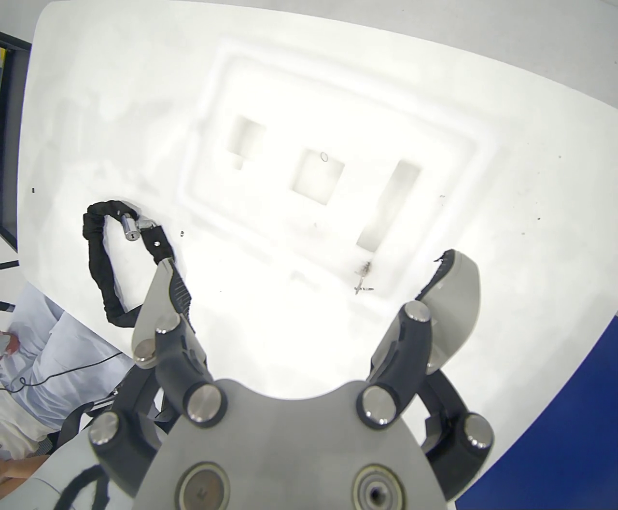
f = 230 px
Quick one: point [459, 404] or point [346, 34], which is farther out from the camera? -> point [346, 34]
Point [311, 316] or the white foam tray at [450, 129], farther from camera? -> point [311, 316]
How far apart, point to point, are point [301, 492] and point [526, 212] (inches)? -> 12.3 inches
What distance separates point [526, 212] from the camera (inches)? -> 9.0 inches
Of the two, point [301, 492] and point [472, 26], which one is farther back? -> point [472, 26]
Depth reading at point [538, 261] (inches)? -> 9.1 inches
